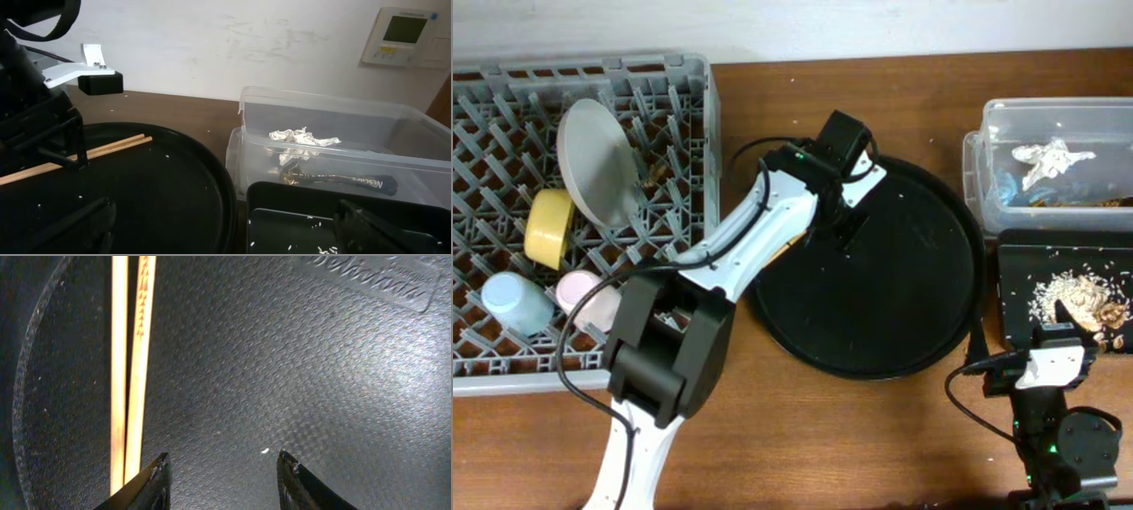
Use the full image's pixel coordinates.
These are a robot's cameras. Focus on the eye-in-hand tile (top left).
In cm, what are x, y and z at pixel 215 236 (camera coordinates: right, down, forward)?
(-1.0, 13.1, 27.2)

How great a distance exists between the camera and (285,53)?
1.854ft

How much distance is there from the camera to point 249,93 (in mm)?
418

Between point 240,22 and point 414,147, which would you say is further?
point 240,22

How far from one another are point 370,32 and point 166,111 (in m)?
0.515

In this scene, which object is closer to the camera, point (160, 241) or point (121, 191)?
point (160, 241)

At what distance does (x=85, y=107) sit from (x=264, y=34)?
44.8 centimetres

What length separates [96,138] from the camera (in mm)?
411

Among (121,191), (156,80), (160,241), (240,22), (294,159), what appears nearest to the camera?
(160,241)

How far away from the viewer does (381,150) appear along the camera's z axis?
453 millimetres

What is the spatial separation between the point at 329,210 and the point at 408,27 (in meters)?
0.489

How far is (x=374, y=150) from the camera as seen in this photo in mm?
457

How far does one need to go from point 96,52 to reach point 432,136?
50.6 centimetres

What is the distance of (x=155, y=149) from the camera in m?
0.401

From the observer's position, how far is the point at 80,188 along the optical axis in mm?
312

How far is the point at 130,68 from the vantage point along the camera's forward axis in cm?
59.7

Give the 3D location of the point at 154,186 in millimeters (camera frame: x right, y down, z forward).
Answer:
(-100, 87, 328)
